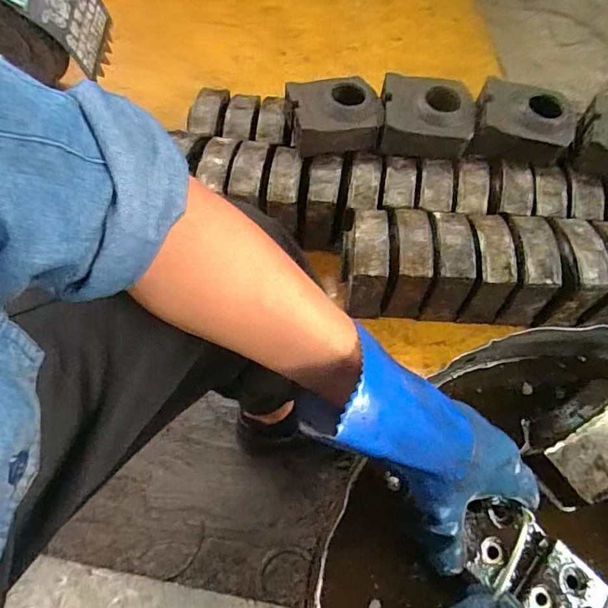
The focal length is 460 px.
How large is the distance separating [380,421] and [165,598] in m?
0.598

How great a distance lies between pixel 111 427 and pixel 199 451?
46.3cm

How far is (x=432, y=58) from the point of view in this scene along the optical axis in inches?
60.57

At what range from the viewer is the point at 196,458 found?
0.812 m

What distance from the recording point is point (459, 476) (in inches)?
13.21

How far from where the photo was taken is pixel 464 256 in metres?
0.842

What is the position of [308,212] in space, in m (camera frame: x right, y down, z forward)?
(0.010, -0.191, 0.961)

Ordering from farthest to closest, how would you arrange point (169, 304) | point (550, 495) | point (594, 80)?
point (594, 80) > point (550, 495) > point (169, 304)

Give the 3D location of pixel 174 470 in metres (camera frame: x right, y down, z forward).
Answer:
(-0.225, 0.289, 0.802)

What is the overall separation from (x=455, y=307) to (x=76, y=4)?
1.189 meters

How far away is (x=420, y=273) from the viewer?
84.0cm

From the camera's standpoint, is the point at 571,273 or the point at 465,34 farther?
the point at 465,34

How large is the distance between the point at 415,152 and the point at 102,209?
0.829 m

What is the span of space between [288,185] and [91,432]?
67.5 centimetres

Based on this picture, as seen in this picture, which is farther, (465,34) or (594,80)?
(465,34)

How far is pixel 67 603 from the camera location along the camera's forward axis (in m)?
0.692

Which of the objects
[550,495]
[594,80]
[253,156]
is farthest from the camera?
[594,80]

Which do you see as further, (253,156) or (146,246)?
(253,156)

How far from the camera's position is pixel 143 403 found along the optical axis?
384 millimetres

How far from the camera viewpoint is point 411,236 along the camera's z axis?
869 millimetres

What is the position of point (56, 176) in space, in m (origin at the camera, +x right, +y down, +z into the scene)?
(-0.124, -0.064, 0.230)

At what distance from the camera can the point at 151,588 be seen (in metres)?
0.700

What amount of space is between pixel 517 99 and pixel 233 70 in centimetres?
89.7
